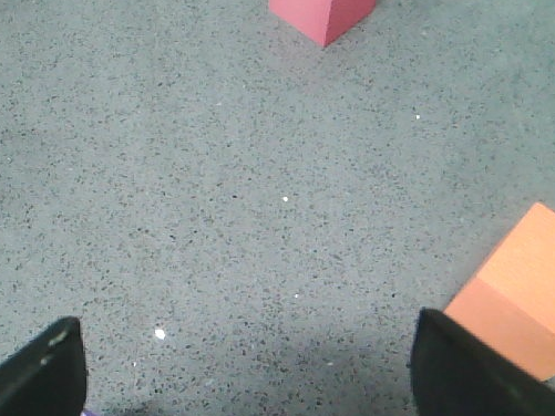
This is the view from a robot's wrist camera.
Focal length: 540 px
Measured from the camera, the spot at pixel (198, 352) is 31.3cm away.
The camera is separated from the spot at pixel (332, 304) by 33.2cm.
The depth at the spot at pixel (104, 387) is 30.1cm.
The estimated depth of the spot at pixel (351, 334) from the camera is 32.4cm.
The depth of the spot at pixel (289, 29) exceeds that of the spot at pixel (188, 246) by 9.9cm.
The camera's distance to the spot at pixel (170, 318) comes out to 32.2cm.
